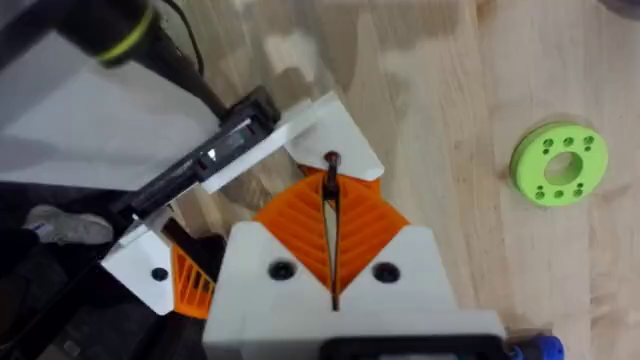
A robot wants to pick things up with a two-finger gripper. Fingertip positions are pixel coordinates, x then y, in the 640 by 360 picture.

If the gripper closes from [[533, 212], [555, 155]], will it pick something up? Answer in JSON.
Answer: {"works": true}

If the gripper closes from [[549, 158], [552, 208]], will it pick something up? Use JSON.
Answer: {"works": true}

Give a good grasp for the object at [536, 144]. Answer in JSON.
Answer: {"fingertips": [[517, 201], [553, 161]]}

